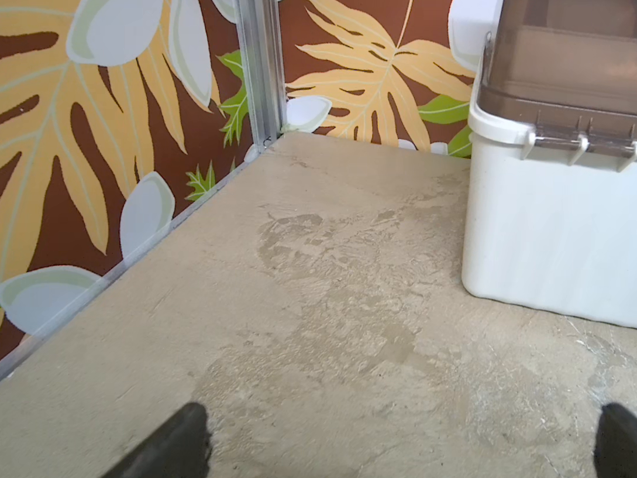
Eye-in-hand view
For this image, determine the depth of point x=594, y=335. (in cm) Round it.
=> 25 cm.
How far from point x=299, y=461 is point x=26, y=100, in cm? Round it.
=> 29 cm.
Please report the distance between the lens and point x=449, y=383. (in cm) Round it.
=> 24 cm.
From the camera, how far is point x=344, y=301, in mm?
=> 295 mm.
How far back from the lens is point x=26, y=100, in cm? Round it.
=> 31 cm.
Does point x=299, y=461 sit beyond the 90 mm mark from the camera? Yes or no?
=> Yes.
